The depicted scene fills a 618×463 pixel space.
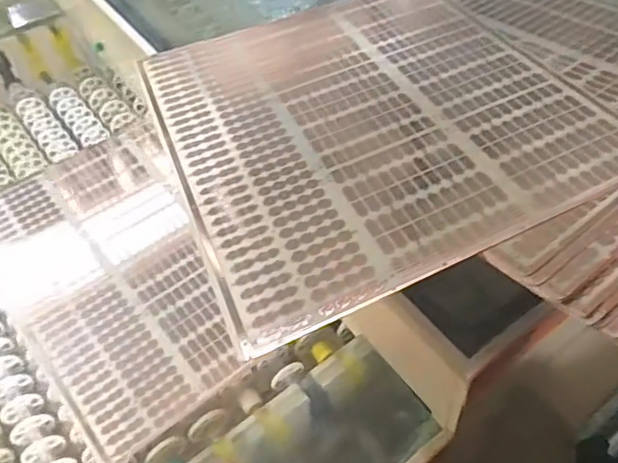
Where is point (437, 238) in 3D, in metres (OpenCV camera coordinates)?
(0.091, 0.005, 0.402)

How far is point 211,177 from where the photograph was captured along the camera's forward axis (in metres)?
0.501

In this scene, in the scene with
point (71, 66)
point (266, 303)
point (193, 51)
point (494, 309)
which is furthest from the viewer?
point (71, 66)

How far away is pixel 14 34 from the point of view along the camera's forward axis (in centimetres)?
91.3

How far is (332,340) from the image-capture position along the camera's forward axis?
645mm

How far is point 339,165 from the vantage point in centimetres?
47.9

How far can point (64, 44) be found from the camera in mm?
936

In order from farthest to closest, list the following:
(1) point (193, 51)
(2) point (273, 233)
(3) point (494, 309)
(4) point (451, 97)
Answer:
1. (1) point (193, 51)
2. (3) point (494, 309)
3. (4) point (451, 97)
4. (2) point (273, 233)

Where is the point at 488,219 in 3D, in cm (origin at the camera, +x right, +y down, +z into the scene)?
(12.7, -0.8, 40.2)

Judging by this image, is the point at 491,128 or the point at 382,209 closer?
the point at 382,209

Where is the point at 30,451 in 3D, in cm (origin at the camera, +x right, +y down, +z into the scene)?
(-25.9, 21.0, 59.4)

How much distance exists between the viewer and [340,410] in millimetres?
555

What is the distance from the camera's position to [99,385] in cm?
61.5

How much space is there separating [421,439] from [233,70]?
0.397m

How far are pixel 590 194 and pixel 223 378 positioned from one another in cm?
39.8

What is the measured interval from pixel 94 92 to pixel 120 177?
0.215 m

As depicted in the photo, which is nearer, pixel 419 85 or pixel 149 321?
pixel 419 85

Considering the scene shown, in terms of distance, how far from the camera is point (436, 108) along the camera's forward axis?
1.661 feet

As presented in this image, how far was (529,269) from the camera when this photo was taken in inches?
14.25

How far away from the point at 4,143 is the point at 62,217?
182 mm

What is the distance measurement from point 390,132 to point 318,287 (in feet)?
0.553

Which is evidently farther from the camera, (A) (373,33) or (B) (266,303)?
(A) (373,33)
